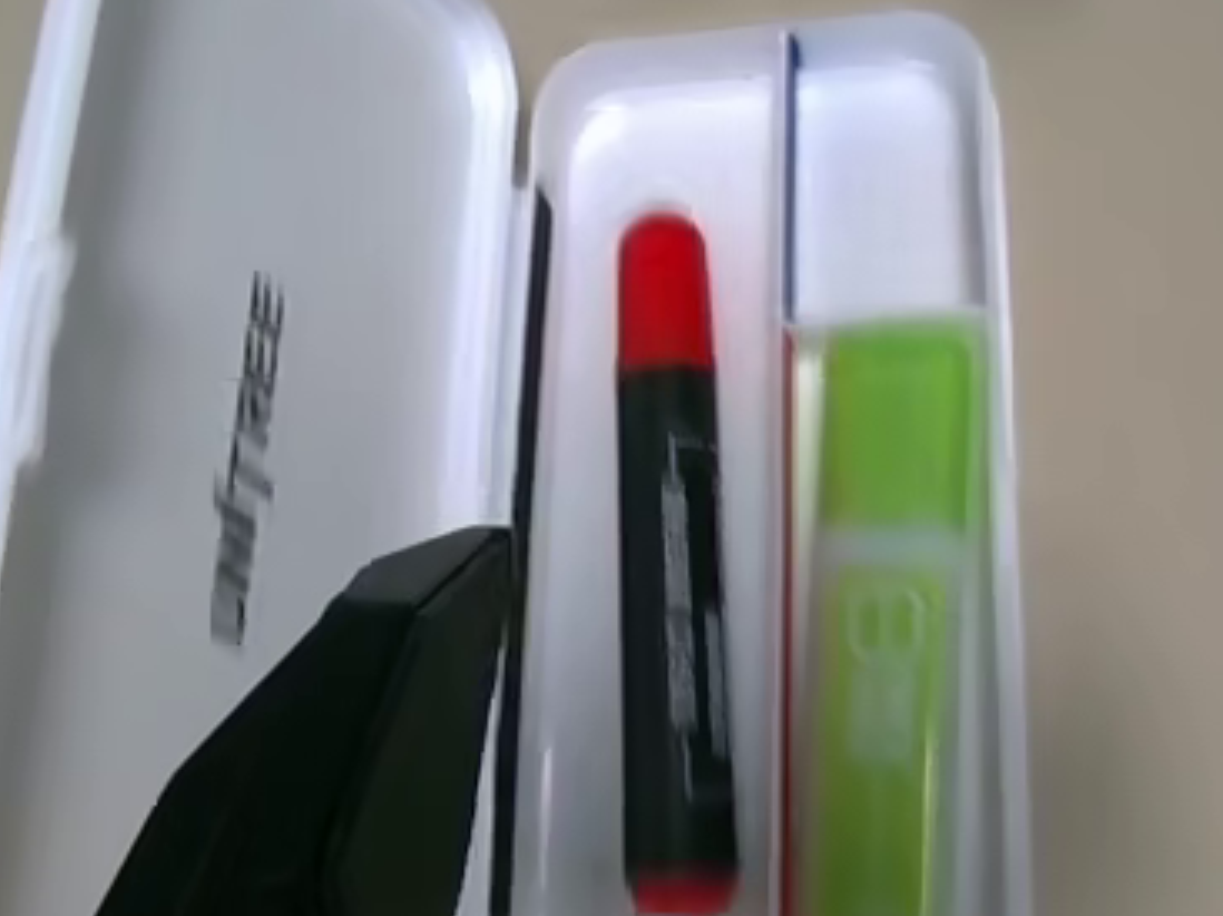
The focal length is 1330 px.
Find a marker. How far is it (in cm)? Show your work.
Location: (669, 613)
Endpoints: (622, 567), (719, 565)
Size in the image = √((719 − 622)² + (567 − 565)²) = 97 px
Real size ≈ 1.6 cm
Depth = focal length × real size / size in the image = 1330 × 1.6 / 97 = 21.9 cm
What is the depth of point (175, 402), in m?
0.178
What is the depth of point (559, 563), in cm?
23.3
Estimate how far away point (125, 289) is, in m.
0.171
